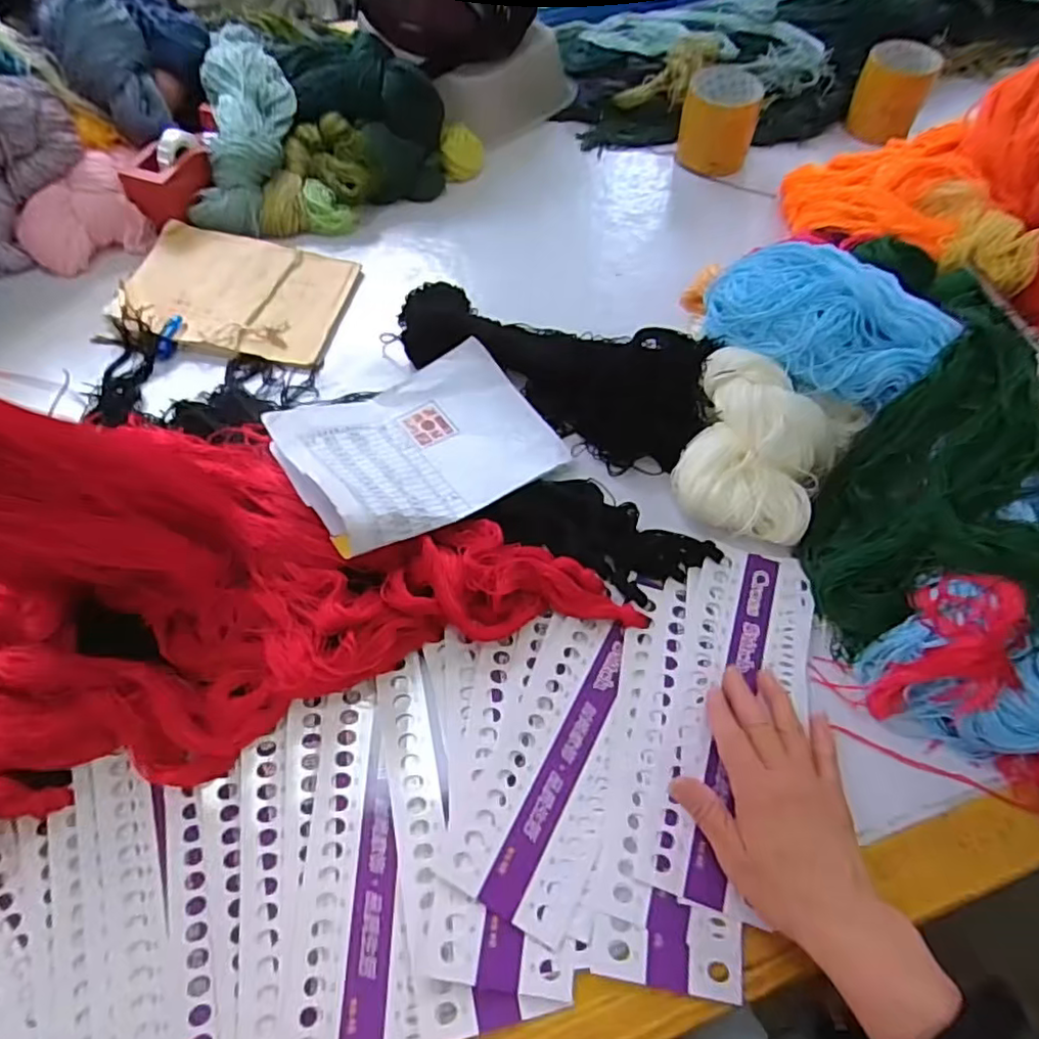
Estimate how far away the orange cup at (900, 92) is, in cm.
77.9
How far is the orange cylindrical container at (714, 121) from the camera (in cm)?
74.6
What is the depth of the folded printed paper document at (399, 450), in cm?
50.4
